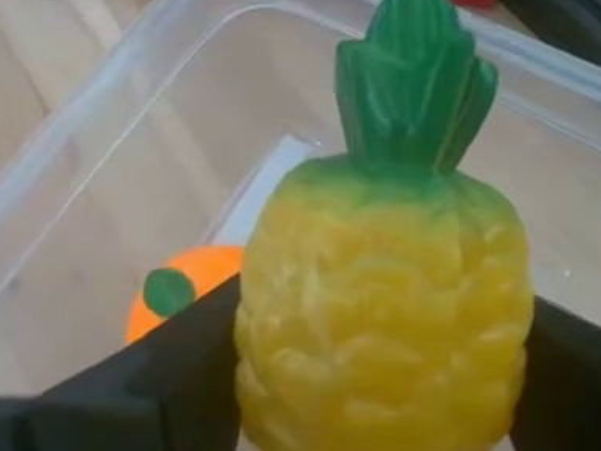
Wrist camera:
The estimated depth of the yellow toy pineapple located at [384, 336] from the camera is 2.7 inches.
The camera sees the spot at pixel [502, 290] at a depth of 2.9 inches.
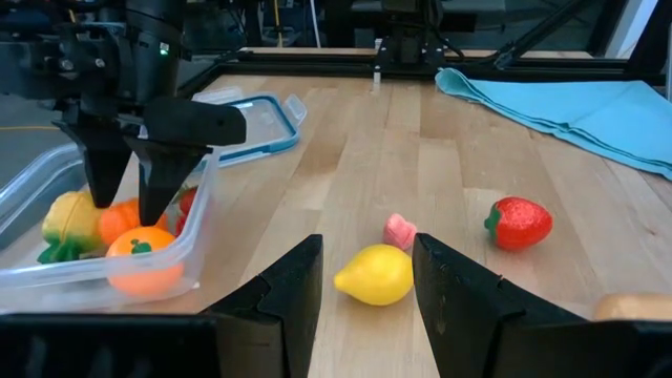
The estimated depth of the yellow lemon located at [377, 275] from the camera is 9.2 inches.
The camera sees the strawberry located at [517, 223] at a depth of 10.5 inches.
